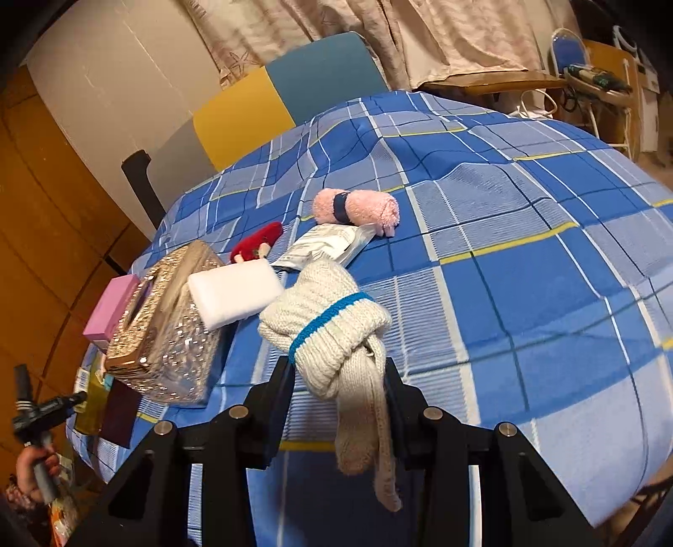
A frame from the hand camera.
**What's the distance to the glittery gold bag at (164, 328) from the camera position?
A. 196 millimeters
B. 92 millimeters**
A

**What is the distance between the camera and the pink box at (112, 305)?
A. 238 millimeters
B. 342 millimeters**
A

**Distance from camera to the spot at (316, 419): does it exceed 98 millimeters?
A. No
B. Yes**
B

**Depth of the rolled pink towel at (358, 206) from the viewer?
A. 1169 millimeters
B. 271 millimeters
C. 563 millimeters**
B

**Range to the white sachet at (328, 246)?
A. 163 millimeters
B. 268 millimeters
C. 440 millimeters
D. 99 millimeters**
B

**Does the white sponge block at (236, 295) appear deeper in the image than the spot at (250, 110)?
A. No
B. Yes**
A

